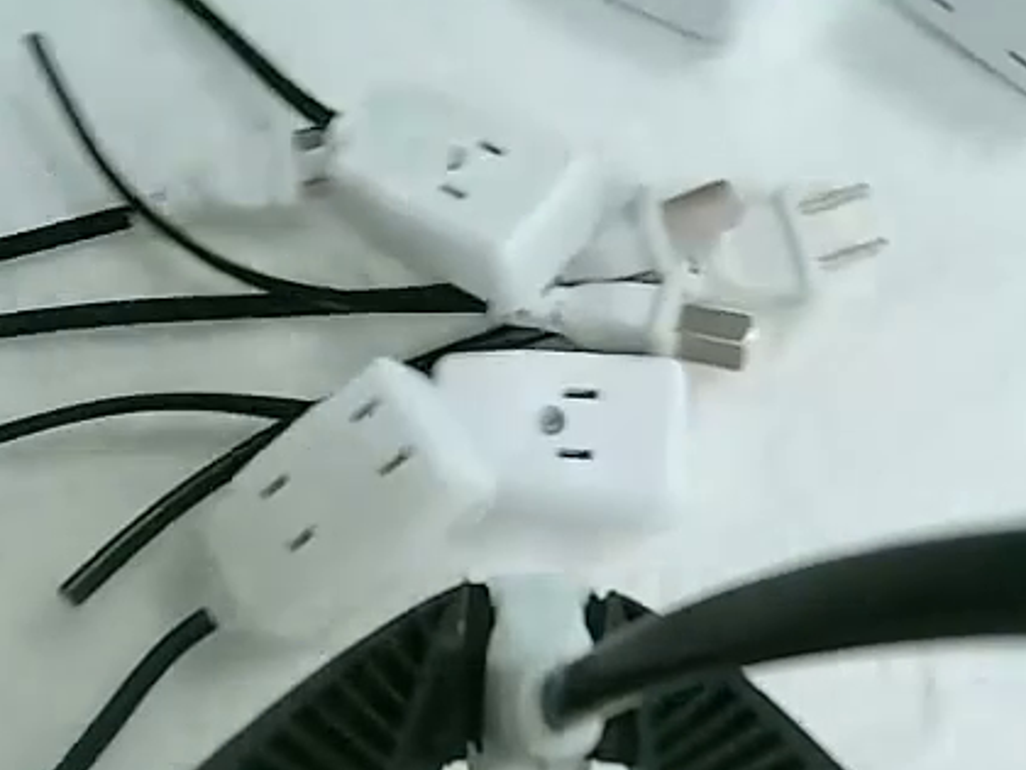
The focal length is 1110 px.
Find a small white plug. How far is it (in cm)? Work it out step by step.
Pixel: (480, 196)
Endpoints: (341, 117), (573, 253)
Size in the image = √((573 − 341)² + (253 − 117)²) = 269 px
Real size ≈ 5.5 cm
Distance = focal length × real size ÷ size in the image = 1110 × 5.5 ÷ 269 = 22.7 cm
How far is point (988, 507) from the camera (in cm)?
21.9
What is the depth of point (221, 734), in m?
0.216
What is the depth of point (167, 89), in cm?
25.4
